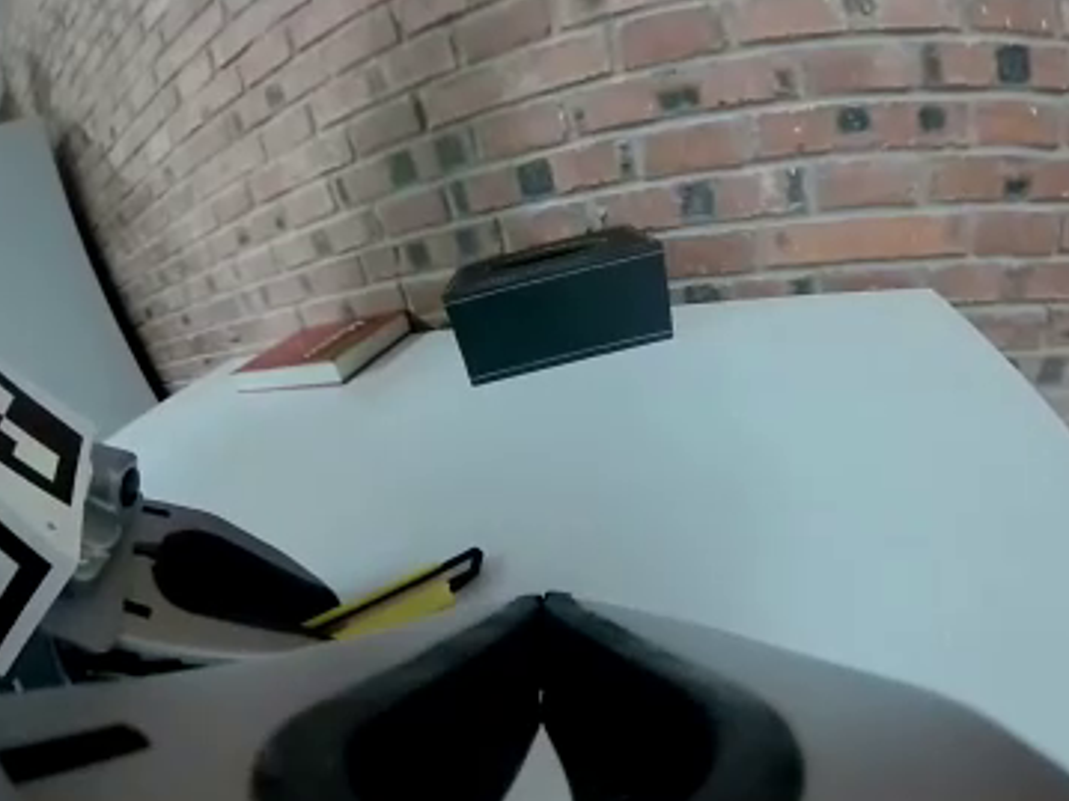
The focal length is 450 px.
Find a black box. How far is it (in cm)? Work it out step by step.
Pixel: (594, 296)
Edges: (453, 327), (665, 276)
Size in the image = sqrt((665 - 453)**2 + (327 - 276)**2) = 218 px
Physical size ~ 19.6 cm
Depth = focal length * physical size / size in the image = 450 * 19.6 / 218 = 40.5 cm
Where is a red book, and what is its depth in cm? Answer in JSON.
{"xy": [329, 352], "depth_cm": 54.8}
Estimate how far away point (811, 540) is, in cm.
18.9
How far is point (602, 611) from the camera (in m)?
0.098
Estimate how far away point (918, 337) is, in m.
0.311
